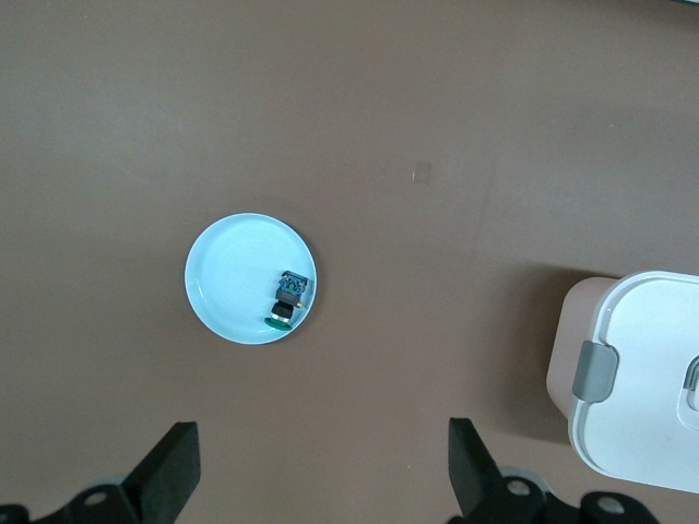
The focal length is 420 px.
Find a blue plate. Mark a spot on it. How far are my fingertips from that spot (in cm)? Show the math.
Where the fingertips would meet: at (326, 426), depth ≈ 16.4 cm
Blue plate: at (238, 259), depth ≈ 60.0 cm
Forward = object depth - fingertip depth = 60.0 - 16.4 = 43.6 cm
Right of the fingertips ≈ -15.2 cm
Down from the fingertips ≈ -7.3 cm
Total distance = √(forward² + right² + down²) = √(43.6² + (-15.2)² + (-7.3)²) = 46.7 cm
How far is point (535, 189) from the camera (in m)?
0.58
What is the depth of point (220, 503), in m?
0.65
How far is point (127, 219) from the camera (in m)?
0.60
